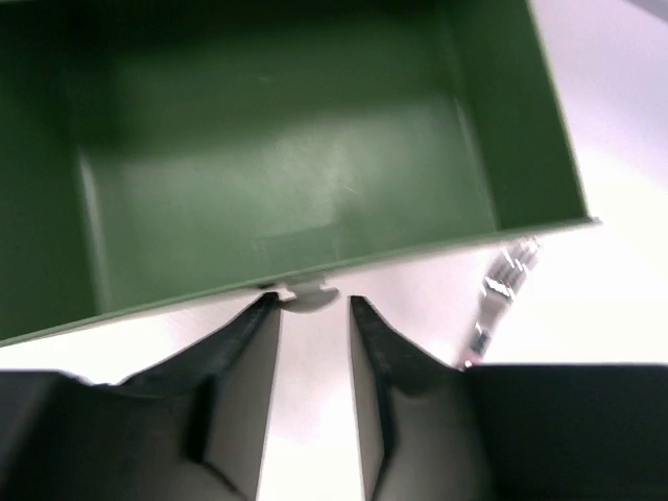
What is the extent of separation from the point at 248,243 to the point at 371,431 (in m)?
0.095

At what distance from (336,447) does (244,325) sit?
0.235m

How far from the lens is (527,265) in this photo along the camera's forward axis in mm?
332

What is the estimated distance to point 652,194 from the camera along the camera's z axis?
1.132ft

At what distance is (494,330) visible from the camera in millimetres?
323

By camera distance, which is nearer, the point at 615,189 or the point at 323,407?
the point at 323,407

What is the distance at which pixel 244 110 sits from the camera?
0.168 m

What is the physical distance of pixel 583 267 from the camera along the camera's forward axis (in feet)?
1.094

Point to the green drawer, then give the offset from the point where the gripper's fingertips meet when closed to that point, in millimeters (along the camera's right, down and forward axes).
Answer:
(292, 188), offset (-9, -45, 17)

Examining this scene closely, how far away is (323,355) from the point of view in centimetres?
31.6

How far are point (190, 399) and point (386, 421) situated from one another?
1.27 inches

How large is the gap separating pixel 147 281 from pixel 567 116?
14.33 inches

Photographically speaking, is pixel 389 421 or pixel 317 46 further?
pixel 317 46

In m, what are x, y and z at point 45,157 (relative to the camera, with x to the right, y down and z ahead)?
(-0.106, -0.037, 0.151)

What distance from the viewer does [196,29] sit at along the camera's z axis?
0.168 m

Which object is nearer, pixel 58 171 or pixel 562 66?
pixel 58 171

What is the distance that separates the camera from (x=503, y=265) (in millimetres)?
331

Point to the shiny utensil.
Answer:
(503, 282)

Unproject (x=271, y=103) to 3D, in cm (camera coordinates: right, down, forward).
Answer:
(-2.4, -6.4, 16.9)
